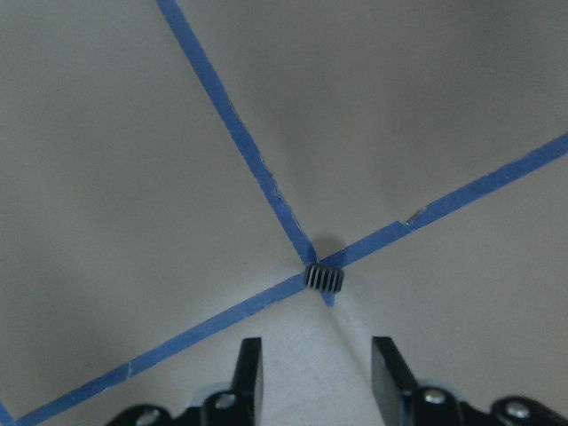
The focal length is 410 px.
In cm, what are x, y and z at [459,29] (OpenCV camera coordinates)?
(9.0, -9.5, 21.4)

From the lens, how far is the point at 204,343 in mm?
260

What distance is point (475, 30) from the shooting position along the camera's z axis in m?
0.213

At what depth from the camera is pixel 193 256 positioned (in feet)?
0.822

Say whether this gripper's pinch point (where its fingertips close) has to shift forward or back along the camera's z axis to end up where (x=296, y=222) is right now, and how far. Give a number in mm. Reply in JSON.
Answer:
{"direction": "forward", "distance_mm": 80}

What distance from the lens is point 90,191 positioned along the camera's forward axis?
9.86 inches

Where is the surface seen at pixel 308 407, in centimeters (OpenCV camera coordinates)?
(1.4, 12.3, 26.0)

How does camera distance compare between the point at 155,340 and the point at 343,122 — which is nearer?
the point at 343,122

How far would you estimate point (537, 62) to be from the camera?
21.2 cm

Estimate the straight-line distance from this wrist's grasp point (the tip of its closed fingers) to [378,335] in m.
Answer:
0.098

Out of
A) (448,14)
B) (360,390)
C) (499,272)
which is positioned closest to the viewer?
(448,14)

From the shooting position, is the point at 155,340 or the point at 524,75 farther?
the point at 155,340

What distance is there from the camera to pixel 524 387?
0.798ft

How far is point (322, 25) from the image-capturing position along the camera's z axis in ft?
0.722

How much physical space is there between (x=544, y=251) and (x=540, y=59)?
0.103m

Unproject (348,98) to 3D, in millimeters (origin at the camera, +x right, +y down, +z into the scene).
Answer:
(34, -63, 225)

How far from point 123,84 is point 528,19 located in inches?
8.67

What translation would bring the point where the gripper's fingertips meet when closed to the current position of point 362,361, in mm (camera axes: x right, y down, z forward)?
(35, 33, 91)

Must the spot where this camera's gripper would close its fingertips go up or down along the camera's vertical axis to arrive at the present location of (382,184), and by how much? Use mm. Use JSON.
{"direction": "up", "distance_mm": 74}

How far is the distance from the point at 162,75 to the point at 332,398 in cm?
21.8

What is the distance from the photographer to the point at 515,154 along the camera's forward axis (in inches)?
8.72

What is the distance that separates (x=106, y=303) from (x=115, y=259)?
31 mm

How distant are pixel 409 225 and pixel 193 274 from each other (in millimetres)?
131

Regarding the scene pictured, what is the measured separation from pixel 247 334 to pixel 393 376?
0.144 meters

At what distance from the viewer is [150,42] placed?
231 mm

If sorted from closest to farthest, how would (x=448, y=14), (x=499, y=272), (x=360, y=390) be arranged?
(x=448, y=14)
(x=499, y=272)
(x=360, y=390)

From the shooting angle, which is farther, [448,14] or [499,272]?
[499,272]
